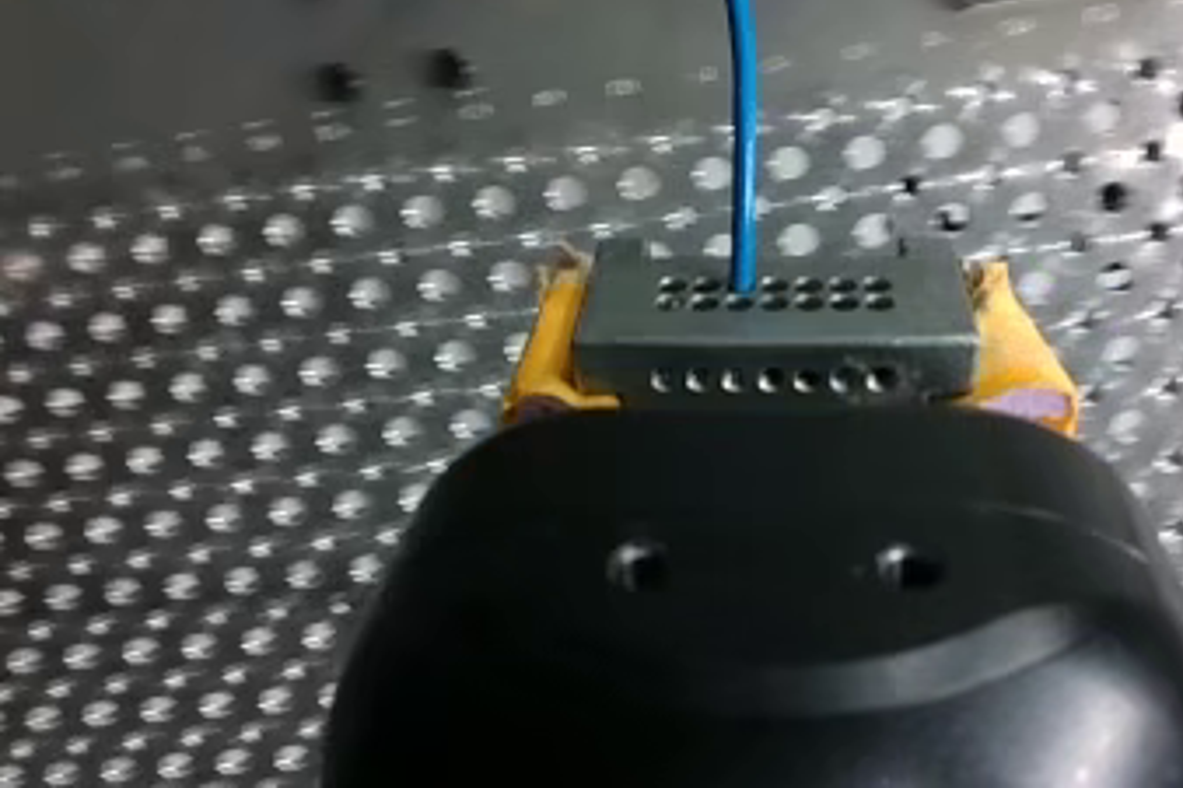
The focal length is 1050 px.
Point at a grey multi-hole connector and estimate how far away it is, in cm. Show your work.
Position in the image: (852, 330)
Endpoints: (578, 325), (974, 321)
Apparent size = √((974 - 578)² + (325 - 321)²) = 396 px
Real size ≈ 4.3 cm
Depth = focal length × real size / apparent size = 1050 × 4.3 / 396 = 11.4 cm
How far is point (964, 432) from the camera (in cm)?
8.6
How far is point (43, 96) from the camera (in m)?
0.287
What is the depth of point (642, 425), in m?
0.088
